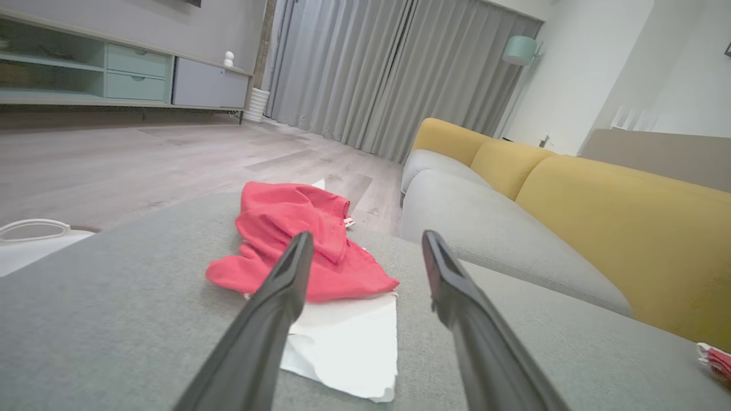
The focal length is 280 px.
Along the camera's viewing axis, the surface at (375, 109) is 3.58 m out.
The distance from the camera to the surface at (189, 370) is 0.18 m.
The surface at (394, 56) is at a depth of 3.37 m.
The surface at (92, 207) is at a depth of 0.91 m.
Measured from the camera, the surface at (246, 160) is 1.81 m away.
